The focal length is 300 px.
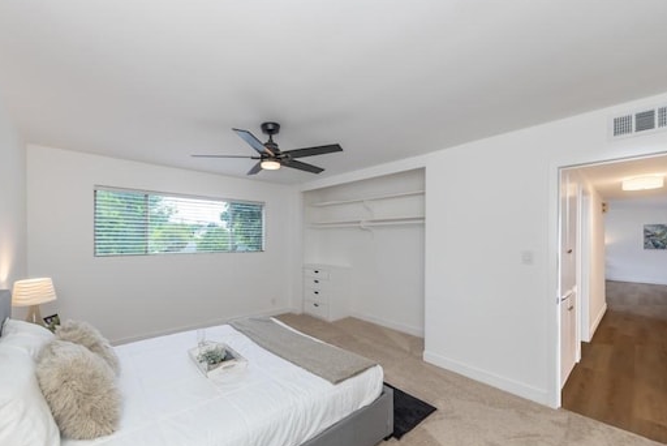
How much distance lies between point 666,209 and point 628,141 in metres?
8.59

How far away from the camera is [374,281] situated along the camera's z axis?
16.1 feet

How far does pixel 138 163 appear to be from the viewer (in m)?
3.68

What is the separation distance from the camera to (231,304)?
455cm

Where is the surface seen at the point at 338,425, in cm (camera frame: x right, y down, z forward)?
(1, 118, 171)

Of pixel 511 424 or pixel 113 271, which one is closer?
pixel 511 424

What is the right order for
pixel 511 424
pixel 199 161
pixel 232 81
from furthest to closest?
pixel 199 161, pixel 511 424, pixel 232 81

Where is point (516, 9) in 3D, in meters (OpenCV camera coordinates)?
(0.79, -0.94, 1.50)

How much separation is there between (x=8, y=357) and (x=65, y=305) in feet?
8.50

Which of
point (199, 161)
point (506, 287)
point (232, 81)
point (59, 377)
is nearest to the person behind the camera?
point (59, 377)

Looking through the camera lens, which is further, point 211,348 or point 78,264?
point 78,264

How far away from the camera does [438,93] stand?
2250 mm

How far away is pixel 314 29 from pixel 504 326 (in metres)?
2.94

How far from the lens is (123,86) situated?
1.92 m

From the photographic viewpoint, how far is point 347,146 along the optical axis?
10.9 feet

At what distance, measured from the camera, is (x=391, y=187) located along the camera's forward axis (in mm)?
4751

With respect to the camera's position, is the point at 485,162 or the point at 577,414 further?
the point at 485,162

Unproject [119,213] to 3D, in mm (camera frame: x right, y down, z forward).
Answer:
(-2750, -118, 3584)

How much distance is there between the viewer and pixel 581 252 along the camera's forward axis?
416cm

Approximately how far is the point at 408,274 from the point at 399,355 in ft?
4.15

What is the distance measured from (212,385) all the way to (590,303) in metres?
4.99

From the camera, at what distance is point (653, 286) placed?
848 centimetres

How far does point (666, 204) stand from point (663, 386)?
7.12 metres
